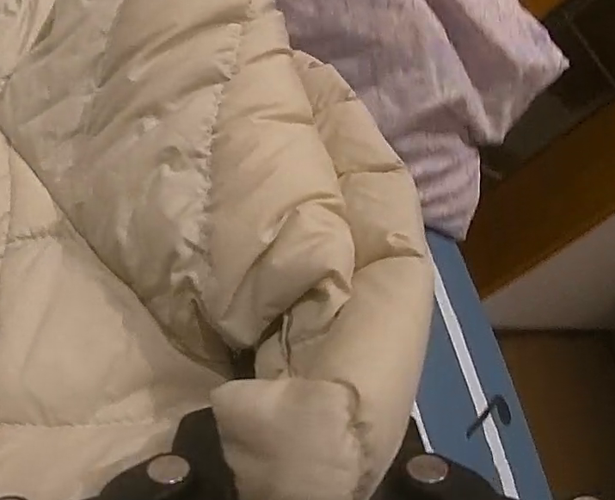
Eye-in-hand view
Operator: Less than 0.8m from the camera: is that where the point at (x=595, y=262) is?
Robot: no
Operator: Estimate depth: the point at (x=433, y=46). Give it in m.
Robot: 0.449m
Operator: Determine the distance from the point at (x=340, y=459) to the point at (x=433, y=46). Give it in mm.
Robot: 446mm
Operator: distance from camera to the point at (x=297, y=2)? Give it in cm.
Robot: 38.3cm
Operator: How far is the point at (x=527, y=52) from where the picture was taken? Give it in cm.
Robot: 56.7cm
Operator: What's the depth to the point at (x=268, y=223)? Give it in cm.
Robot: 10.6cm
